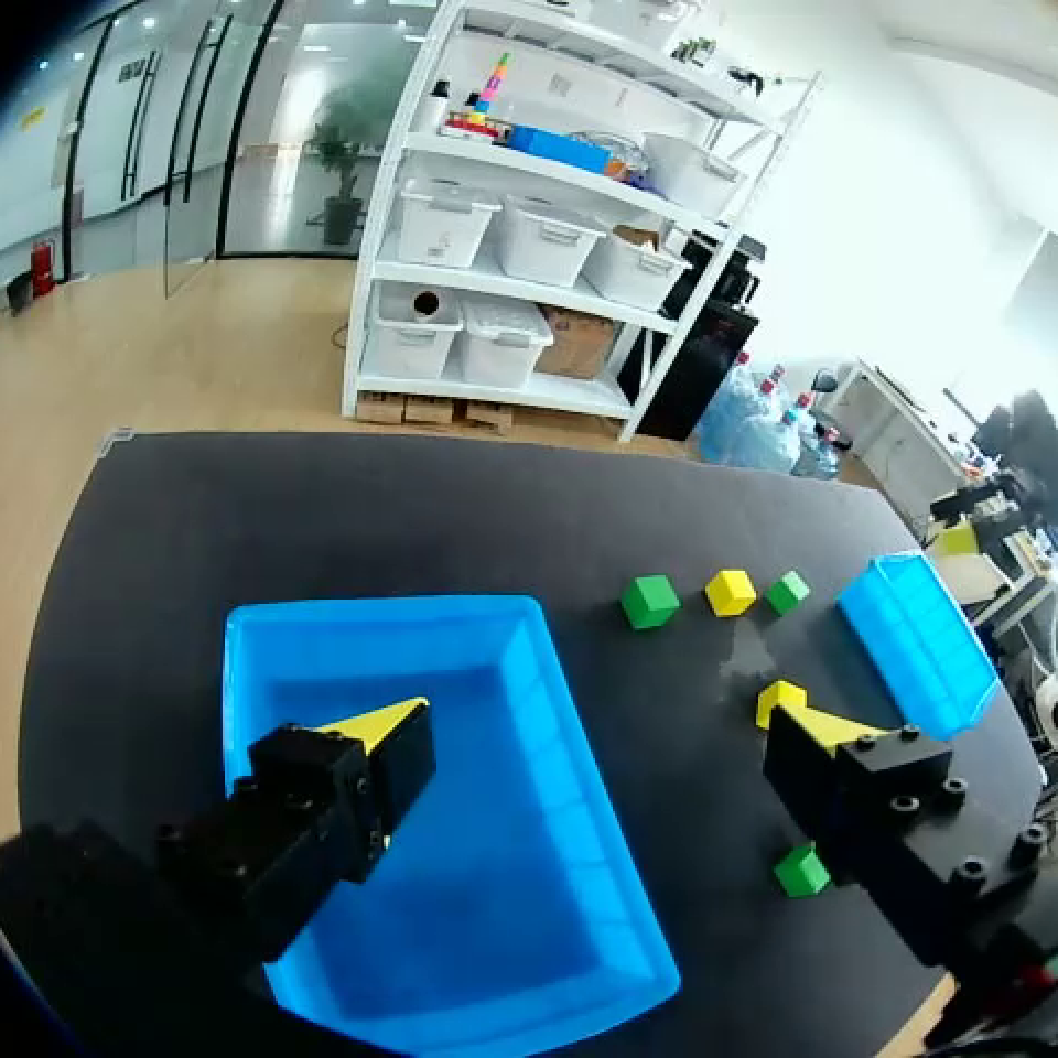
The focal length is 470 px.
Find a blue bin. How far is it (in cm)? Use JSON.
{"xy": [477, 898], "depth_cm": 19.0}
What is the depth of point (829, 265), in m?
2.180
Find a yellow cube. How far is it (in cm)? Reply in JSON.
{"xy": [732, 594], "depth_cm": 39.0}
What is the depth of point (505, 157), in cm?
94.9
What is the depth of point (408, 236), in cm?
103.7
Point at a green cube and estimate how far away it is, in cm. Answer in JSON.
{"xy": [649, 605], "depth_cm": 34.4}
